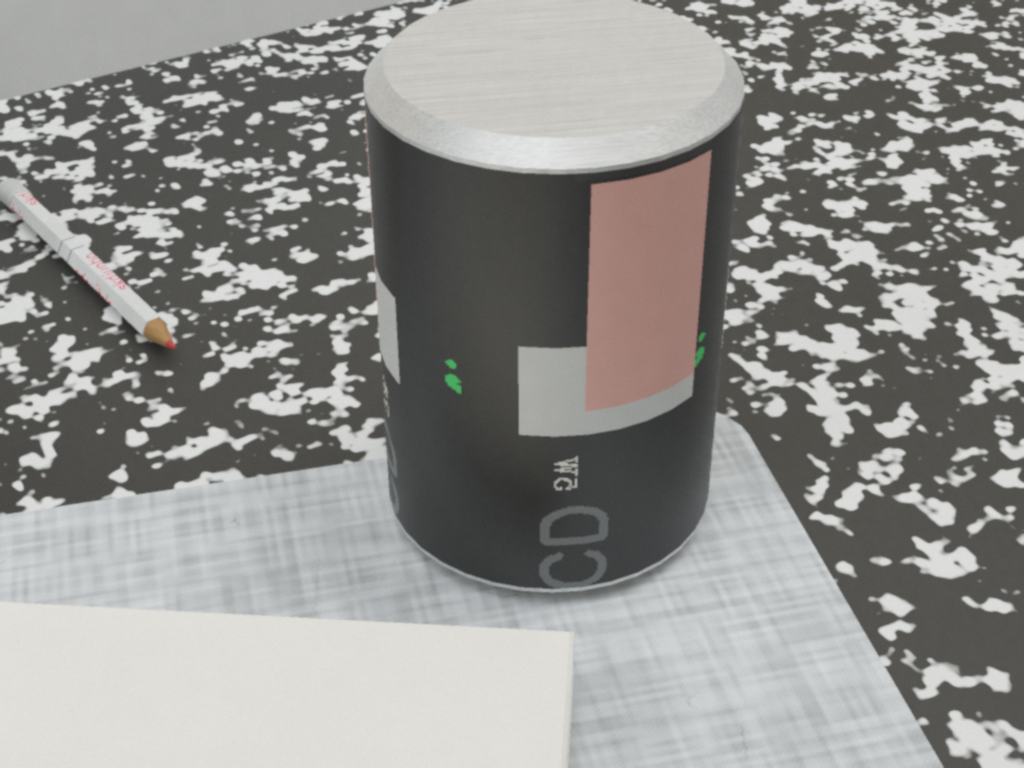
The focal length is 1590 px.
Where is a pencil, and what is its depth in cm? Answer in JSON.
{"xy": [86, 263], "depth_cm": 44.7}
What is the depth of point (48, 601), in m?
0.34
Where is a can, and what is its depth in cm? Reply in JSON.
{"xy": [551, 282], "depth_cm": 29.5}
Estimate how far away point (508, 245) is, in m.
0.29
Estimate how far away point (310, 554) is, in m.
0.36
